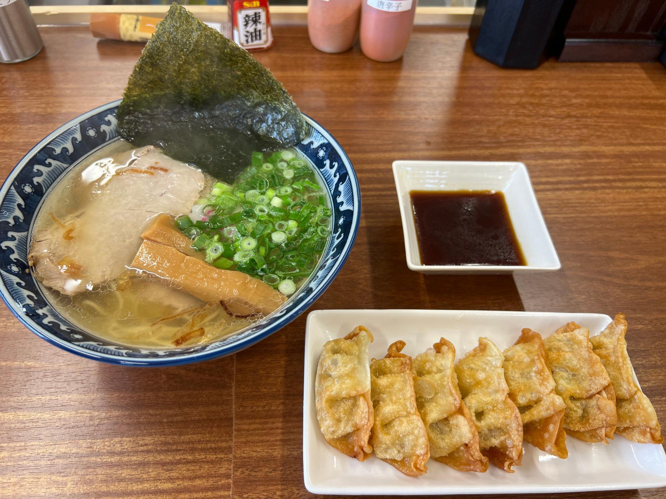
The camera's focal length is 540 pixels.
the sliced chashu pork distance from lens: 0.33m.
depth to the crispy fried dumpling at pixel (345, 394): 0.27m.
range to the fried gyoza at pixel (491, 404): 0.27m.
the point at (197, 131) range from camera: 0.36m.
the crispy fried dumpling at pixel (345, 394) / the sliced chashu pork at pixel (114, 221) distance: 0.17m.
farther target (the point at (126, 32), the point at (197, 400)): The point at (126, 32).
